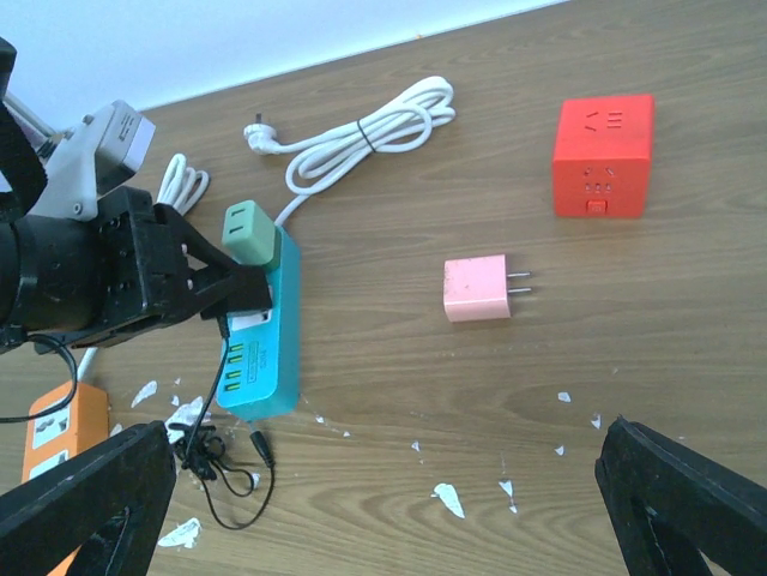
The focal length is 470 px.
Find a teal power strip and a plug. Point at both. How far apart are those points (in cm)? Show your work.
Teal power strip: at (259, 378), depth ≈ 32.7 cm
Plug: at (475, 294), depth ≈ 30.9 cm
Offset across the image ≈ 15.8 cm
Depth offset = 32.7 - 30.9 = 1.8 cm
Straight-line distance = √(offset across the image² + depth offset²) = √(15.8² + 1.8²) = 15.9 cm
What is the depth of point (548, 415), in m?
0.28
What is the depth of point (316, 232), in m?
0.43
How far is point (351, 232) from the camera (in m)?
0.41
